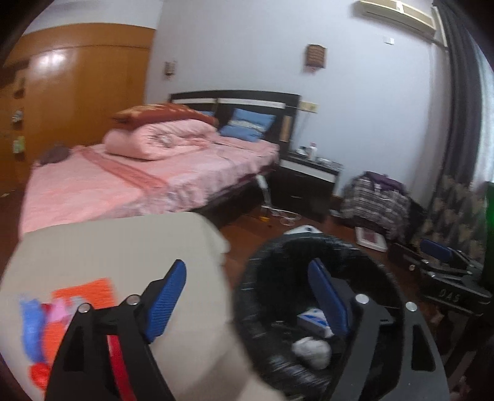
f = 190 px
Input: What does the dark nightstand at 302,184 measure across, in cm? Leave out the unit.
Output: 51.5
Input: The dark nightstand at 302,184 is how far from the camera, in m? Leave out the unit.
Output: 1.444
